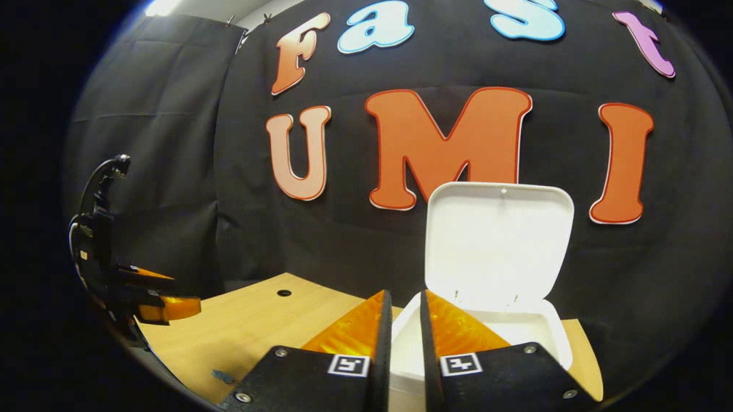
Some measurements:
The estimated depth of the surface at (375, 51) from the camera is 18in.
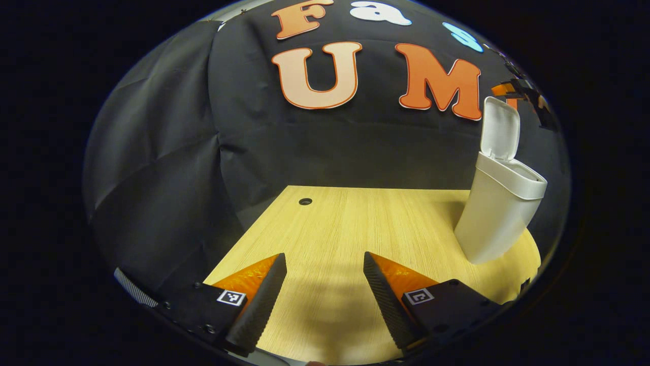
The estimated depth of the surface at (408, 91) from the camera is 15in.
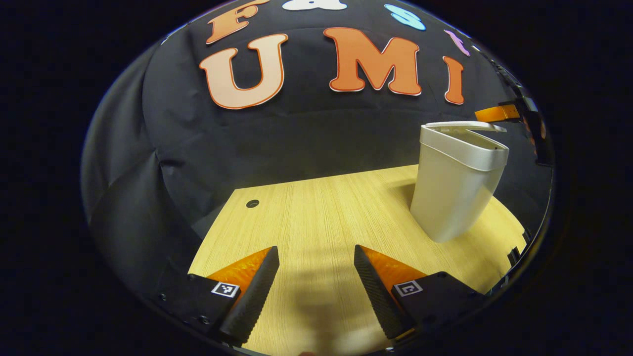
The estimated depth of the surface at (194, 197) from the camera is 19in.
